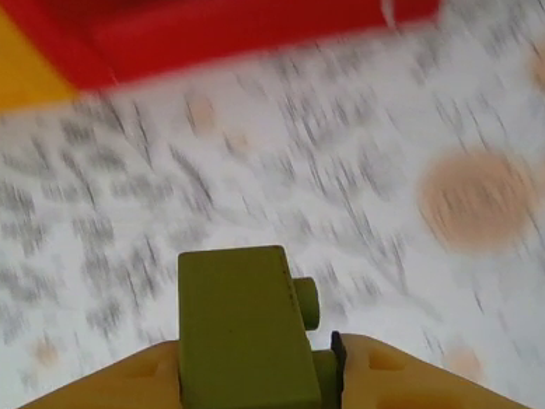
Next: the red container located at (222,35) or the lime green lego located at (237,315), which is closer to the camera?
the lime green lego
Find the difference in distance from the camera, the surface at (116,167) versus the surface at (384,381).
about 5.6 in
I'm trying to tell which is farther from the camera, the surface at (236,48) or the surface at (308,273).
the surface at (308,273)
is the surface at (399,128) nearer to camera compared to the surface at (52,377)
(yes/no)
yes
